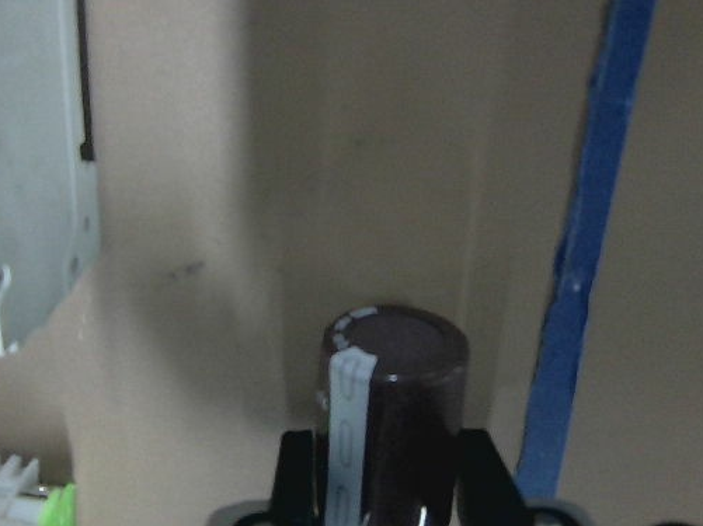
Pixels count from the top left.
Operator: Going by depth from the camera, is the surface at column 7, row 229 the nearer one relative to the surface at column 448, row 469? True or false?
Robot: True.
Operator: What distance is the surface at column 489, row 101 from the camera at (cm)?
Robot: 12.8 cm.
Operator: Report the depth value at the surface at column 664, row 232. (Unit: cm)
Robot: 13.9 cm.
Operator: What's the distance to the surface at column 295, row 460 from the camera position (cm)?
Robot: 14.3 cm.
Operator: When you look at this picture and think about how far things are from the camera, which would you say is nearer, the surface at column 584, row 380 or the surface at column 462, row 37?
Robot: The surface at column 462, row 37.
